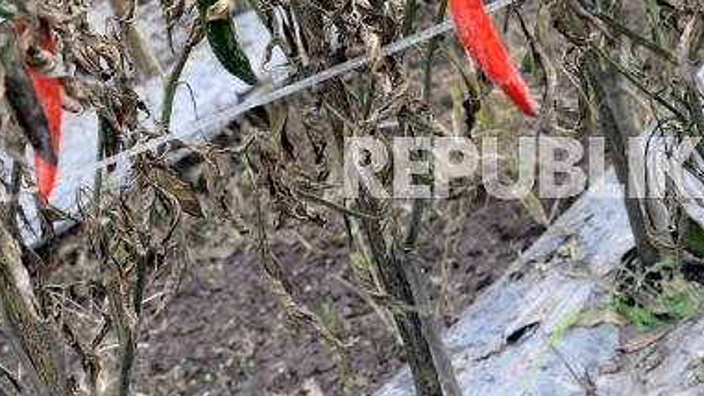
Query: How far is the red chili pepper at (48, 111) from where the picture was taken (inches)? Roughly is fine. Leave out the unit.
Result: 45
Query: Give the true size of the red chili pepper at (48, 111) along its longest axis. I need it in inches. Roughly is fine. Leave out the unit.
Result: 4
